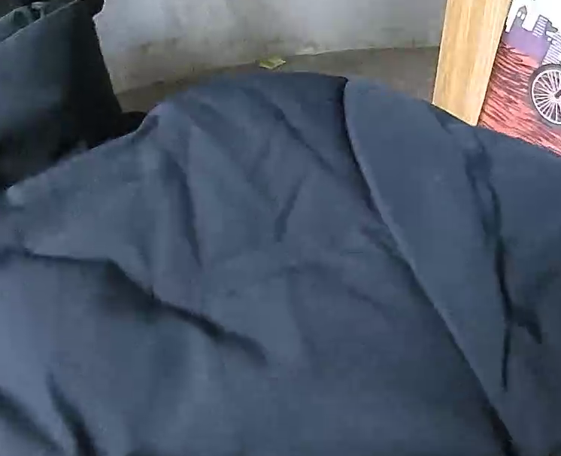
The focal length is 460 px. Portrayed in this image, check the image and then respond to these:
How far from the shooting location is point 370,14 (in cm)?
179.6

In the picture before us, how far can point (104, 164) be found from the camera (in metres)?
0.165

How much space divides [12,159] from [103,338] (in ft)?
0.358

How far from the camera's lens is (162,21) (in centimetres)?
152.6

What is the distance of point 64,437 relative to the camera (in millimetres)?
97

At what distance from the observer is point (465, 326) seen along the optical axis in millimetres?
110

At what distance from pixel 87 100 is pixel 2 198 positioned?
0.056m

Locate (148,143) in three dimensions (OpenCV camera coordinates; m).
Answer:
(-0.049, -0.033, 0.168)

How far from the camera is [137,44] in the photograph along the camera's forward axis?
154.0 centimetres

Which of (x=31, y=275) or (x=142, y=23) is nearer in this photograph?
(x=31, y=275)

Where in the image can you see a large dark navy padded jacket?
(246,316)

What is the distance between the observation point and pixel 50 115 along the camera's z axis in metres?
0.178

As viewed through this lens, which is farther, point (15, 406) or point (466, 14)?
point (466, 14)

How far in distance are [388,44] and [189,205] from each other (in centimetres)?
200.6

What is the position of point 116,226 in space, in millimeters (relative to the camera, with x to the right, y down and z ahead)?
(-52, -2, 142)

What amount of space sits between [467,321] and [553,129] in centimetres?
71.9

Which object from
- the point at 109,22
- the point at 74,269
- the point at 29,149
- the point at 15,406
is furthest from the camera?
the point at 109,22

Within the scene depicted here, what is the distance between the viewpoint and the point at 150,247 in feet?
0.442

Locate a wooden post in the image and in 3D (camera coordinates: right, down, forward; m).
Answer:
(479, 0), at (0.460, -0.591, 0.970)
